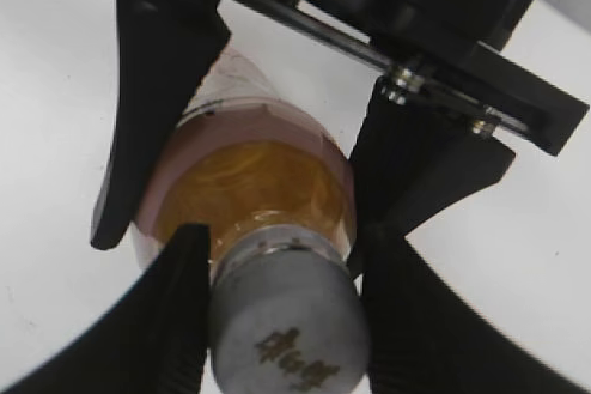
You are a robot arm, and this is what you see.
[request] Along the viewing direction, how far away is the cap @ x=290, y=339? Use a full sentence.
[reply] The depth of the cap @ x=290, y=339 is 10.3 cm.
